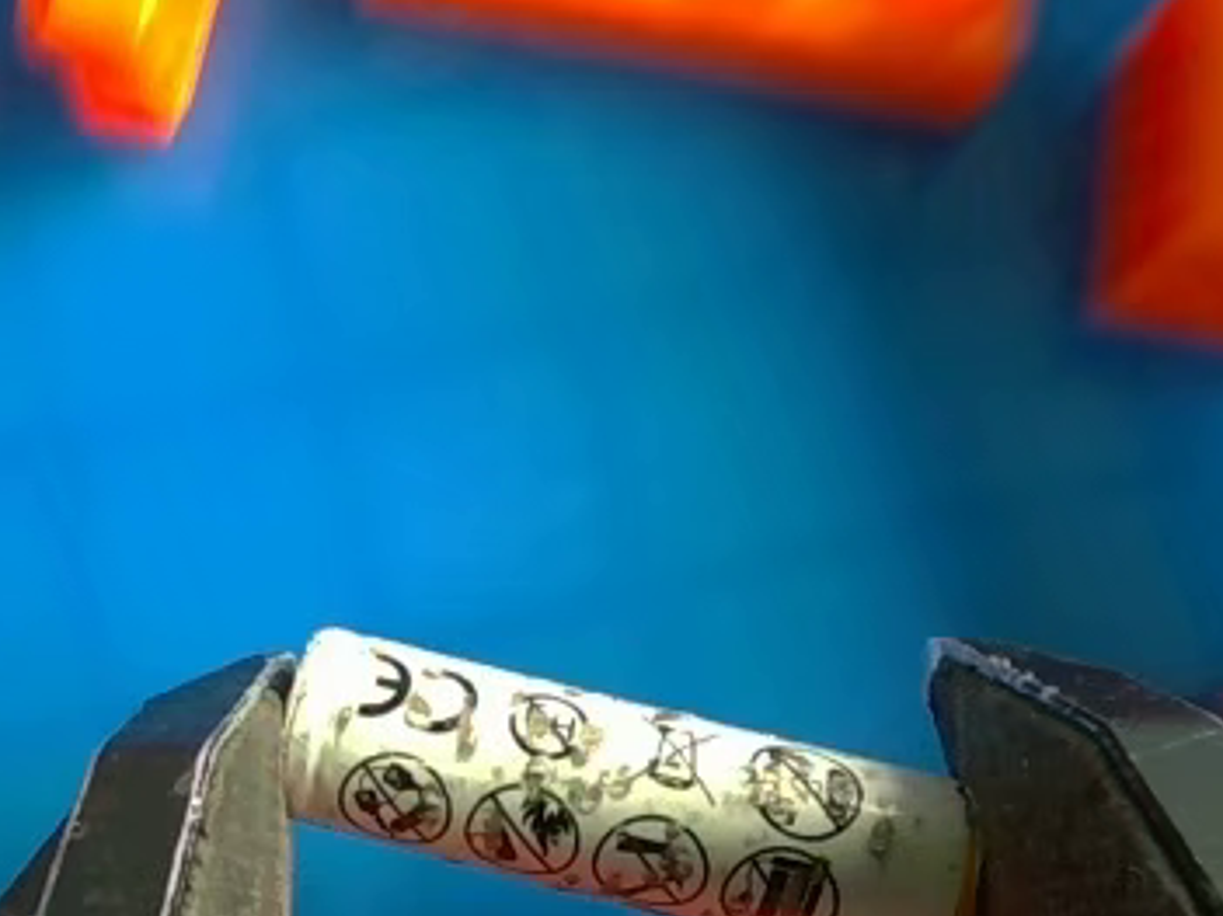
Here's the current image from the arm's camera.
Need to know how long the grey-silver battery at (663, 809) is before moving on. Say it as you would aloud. five centimetres
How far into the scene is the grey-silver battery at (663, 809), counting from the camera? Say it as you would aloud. ten centimetres
